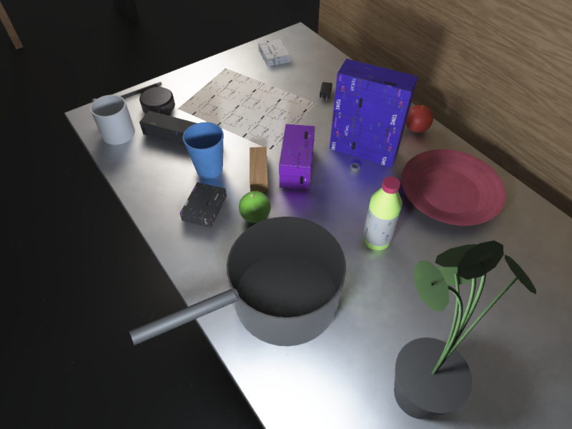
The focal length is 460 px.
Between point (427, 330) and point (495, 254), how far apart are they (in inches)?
14.95

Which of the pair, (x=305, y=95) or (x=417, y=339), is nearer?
(x=417, y=339)

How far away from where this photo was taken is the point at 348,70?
0.94m

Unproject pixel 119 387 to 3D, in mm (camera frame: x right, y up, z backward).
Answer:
(-488, -509, -1344)

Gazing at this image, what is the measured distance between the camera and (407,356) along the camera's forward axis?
685 mm

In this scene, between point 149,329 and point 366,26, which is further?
point 366,26

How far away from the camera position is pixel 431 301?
1.465 ft

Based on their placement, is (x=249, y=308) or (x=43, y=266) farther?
(x=43, y=266)

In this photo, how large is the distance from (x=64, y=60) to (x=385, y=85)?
204.6cm

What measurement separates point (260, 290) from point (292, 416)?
0.753 feet

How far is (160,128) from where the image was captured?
3.567 feet

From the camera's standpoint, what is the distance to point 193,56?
7.802 ft

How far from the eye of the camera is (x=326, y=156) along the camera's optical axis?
3.554 feet

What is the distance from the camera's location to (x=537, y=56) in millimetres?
955

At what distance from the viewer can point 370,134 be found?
1.01 metres

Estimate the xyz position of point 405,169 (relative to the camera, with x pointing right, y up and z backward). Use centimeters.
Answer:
(26.7, 10.2, -102.5)

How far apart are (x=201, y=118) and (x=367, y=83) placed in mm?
451
